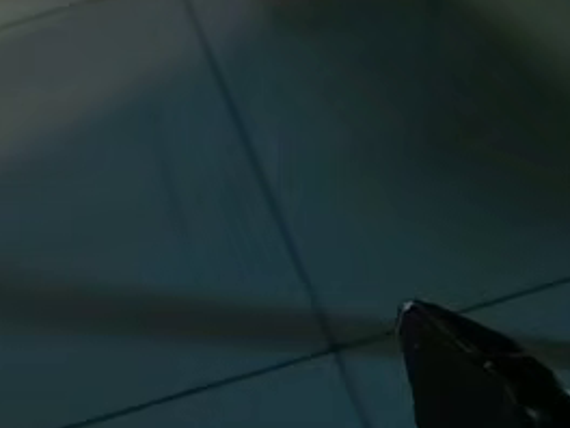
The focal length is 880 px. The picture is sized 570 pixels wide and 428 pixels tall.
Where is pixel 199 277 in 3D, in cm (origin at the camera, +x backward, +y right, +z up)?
(-89.9, -8.8, -6.5)

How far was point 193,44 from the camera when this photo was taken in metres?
1.074

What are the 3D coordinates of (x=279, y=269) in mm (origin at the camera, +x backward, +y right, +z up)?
(-901, -8, -56)

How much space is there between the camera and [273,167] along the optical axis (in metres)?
0.966

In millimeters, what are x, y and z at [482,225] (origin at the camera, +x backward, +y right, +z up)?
(-921, 192, -13)

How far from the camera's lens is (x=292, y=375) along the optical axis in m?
0.840

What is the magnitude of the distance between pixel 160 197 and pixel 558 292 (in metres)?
0.404

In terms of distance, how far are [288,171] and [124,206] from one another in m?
0.180

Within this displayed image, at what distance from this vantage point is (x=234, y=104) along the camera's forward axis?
1.017 metres

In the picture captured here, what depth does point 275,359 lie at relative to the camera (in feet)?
2.785

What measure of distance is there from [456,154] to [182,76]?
323mm

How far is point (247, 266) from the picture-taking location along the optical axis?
0.903 meters

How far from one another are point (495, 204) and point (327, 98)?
0.717 ft

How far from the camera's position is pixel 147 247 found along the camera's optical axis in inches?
36.15

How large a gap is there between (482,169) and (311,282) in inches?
8.52

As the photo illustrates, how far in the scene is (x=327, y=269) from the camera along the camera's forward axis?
900mm

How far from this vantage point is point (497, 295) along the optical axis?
0.879m

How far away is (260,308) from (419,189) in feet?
0.689
